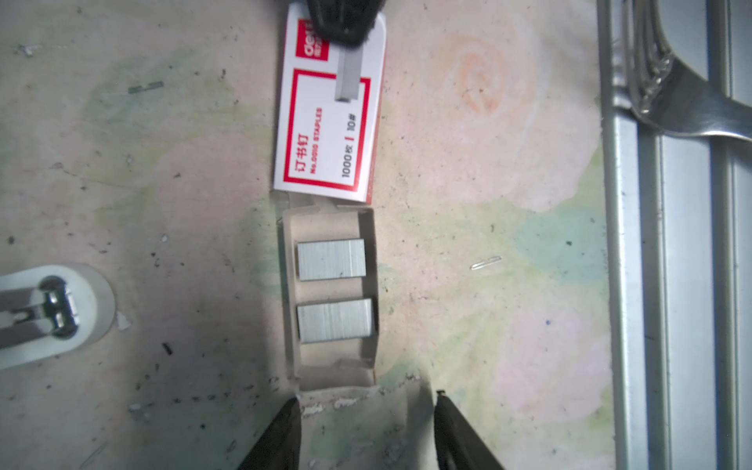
Operator: If this photo were printed on clear film and viewed from the back, would the open stapler at pixel (53,314) be on the left or right of the red-and-white staple box sleeve at pixel (329,134)?
Robot: Right
Operator: If a robot asked for the item further right, in the camera's view, chose wrongly, which did it take, the open stapler at pixel (53,314) or the red-and-white staple box sleeve at pixel (329,134)?
Robot: The open stapler
